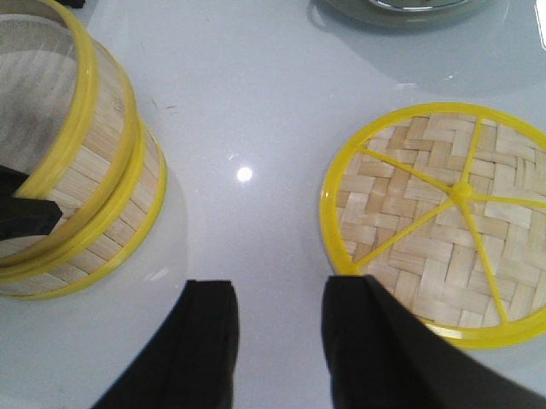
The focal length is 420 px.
the woven lid at 444,221 distance to camera: 332 millimeters
point 418,268 distance from lens: 325 millimeters
depth reading for point 543,183: 344 millimeters
point 173,129 range from camera: 456 millimeters
range to point 539,53: 440 millimeters
closer to viewer point 496,20 vs point 146,275: point 146,275
